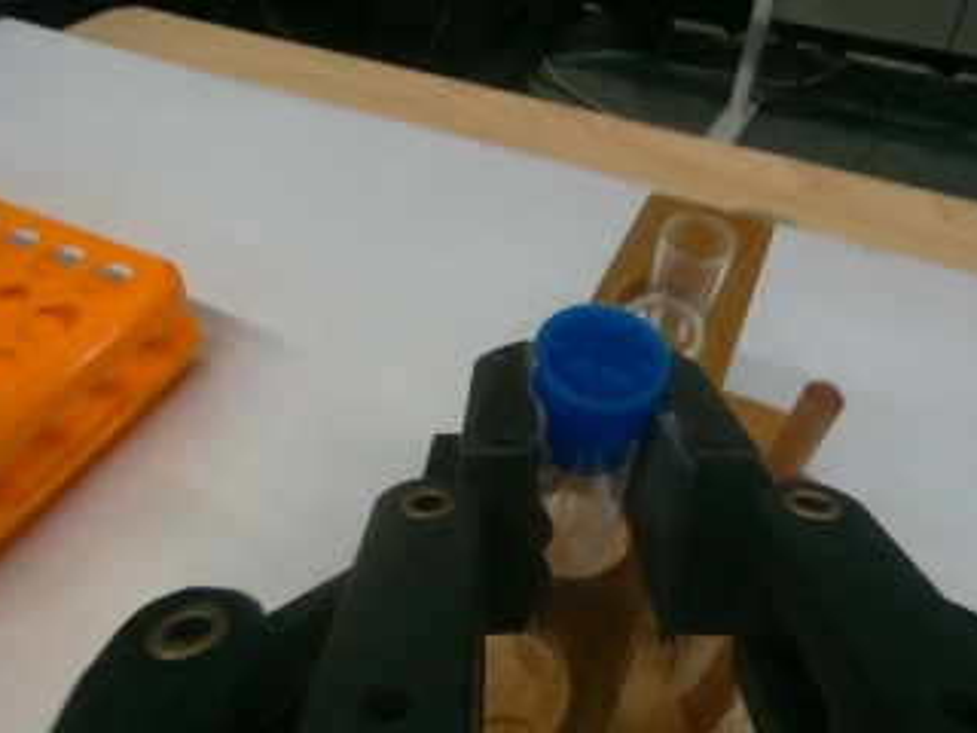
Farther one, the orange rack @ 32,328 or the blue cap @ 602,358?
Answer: orange rack
